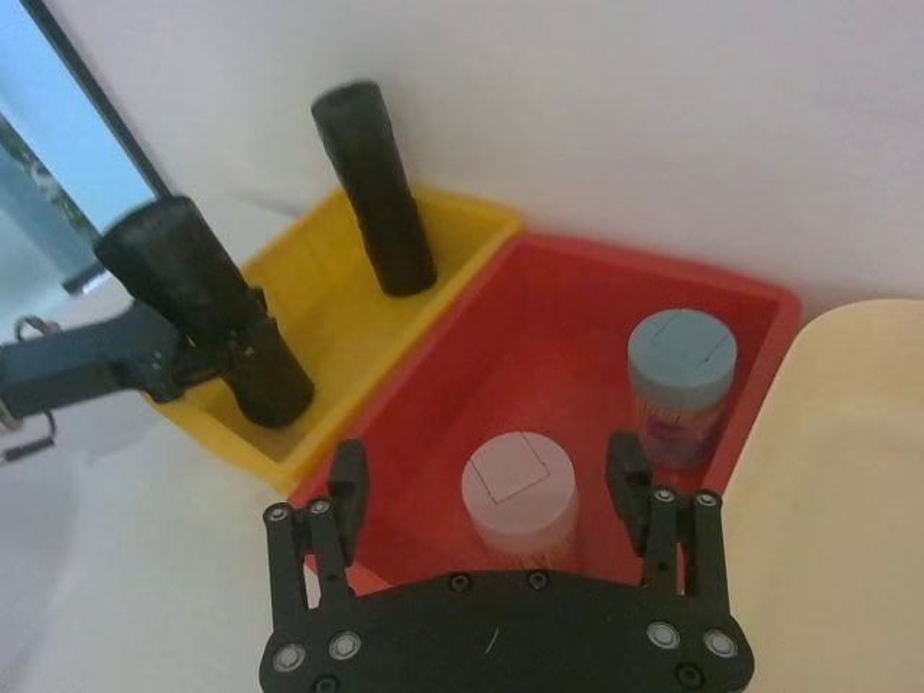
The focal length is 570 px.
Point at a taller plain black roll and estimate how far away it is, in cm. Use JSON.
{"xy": [351, 114], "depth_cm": 34.9}
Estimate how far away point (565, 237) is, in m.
0.367
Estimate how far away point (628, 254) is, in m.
0.343
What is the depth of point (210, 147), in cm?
62.2
